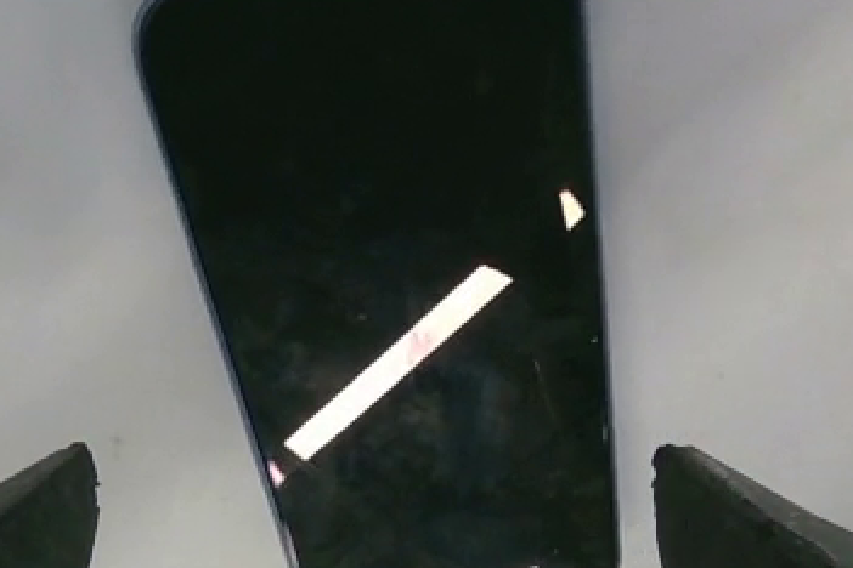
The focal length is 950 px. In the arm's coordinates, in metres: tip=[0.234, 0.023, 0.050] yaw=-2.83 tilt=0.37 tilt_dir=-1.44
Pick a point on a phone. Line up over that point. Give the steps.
Phone: at (370, 98)
Going straight down, the gripper lands at: (360, 367)
Gap right in the picture ≈ 0.003 m
Gap up in the picture ≈ 0.051 m
Picture right, in the arm's axes = (cos(yaw), sin(yaw)) = (cos(-2.83), sin(-2.83)) = (-0.952, -0.307)
Picture up, in the arm's axes = (-sin(yaw), cos(yaw)) = (0.307, -0.952)
Move = gap right × picture right + gap up × picture up = 0.003 × (-0.952, -0.307) + 0.051 × (0.307, -0.952) = (0.013, -0.049) m
Goal = tip + move = (0.234, 0.023) + (0.013, -0.049) = (0.247, -0.026) m
Length of the move = √(0.013² + (-0.049)²) = 0.051 m
Already lined up (within 0.02 m)? 0.051 ≥ 0.02, so no
